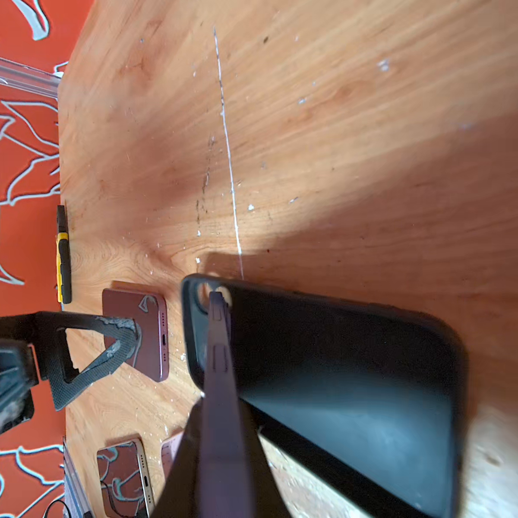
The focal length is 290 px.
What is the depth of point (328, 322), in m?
0.12
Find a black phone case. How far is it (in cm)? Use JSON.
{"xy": [351, 373], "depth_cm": 11.5}
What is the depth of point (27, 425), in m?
0.61
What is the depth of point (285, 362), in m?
0.14
